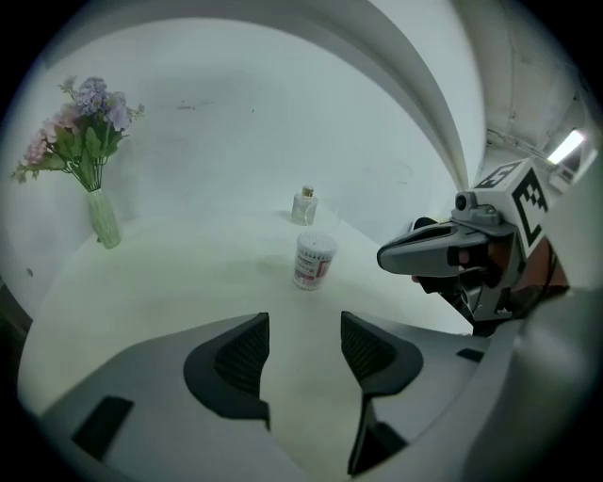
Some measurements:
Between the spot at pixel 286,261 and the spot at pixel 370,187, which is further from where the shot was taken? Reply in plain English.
Between the spot at pixel 370,187 and the spot at pixel 286,261, the one lying at greater depth is the spot at pixel 370,187.
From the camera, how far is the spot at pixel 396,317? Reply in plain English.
The spot at pixel 396,317 is at a depth of 19.3 centimetres.
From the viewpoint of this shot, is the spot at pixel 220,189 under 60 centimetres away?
Yes.
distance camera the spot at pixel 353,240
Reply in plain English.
The estimated depth of the spot at pixel 353,240 from the camera is 37.8 centimetres.
